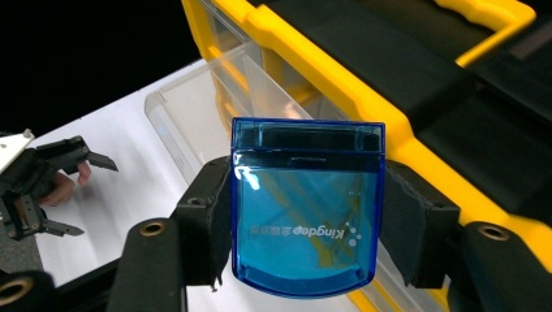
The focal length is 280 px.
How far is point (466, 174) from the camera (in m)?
0.127
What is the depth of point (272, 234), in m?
0.088
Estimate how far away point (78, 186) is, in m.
0.491
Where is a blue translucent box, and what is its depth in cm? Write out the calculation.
Location: (307, 256)
Edge pixels: (232, 208), (380, 208)
Apparent size = 380 - 232 = 148 px
True size ≈ 4.6 cm
Depth = focal length · true size / apparent size = 280 · 4.6 / 148 = 8.7 cm
